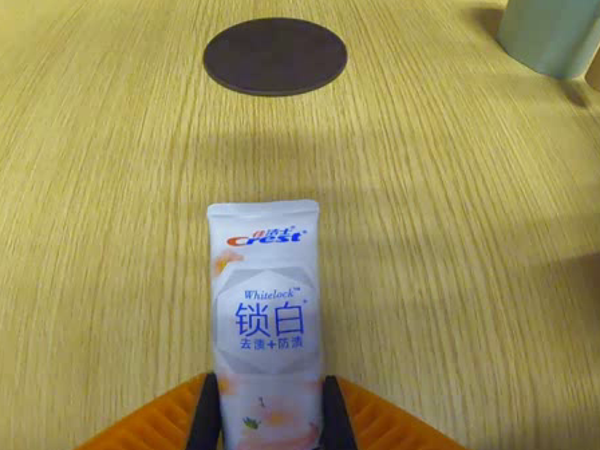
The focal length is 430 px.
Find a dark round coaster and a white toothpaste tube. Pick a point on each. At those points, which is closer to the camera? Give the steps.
Dark round coaster: at (275, 55), depth ≈ 27.1 cm
White toothpaste tube: at (268, 360), depth ≈ 12.2 cm
Comparison: 12.2 < 27.1
Answer: white toothpaste tube
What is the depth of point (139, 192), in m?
0.211
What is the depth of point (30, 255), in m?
0.191
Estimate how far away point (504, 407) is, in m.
0.140
